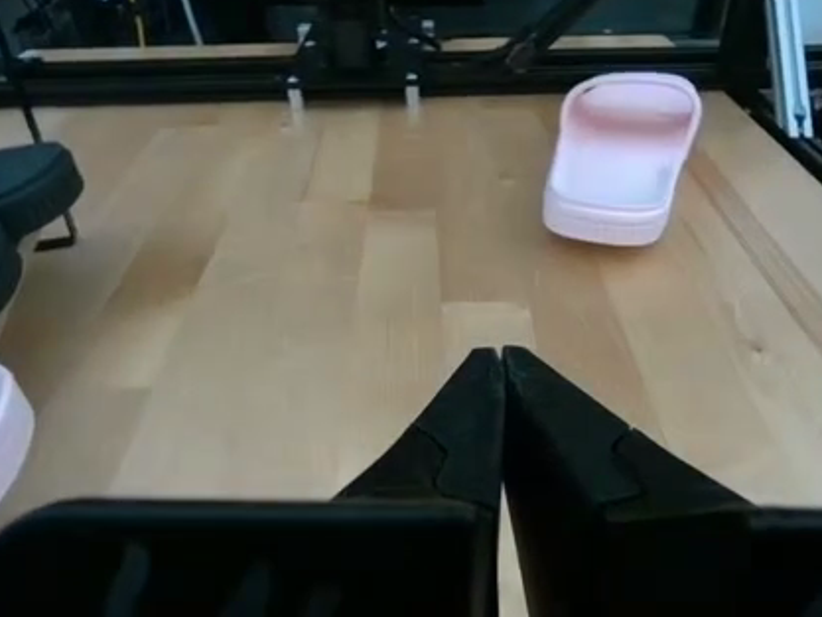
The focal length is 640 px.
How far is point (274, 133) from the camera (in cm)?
54.1
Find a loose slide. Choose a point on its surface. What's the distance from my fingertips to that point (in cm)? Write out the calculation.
Where the fingertips would meet: pixel (500, 381), depth ≈ 11.0 cm
Loose slide: pixel (617, 158), depth ≈ 43.0 cm
Ahead = object depth − fingertip depth = 43.0 − 11.0 = 32.0 cm
Right of the fingertips ≈ 10.9 cm
Down from the fingertips ≈ -9.4 cm
Distance = √(ahead² + right² + down²) = √(32.0² + 10.9² + (-9.4)²) = 35.1 cm
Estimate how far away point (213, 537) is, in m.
0.03
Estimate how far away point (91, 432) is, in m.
0.28
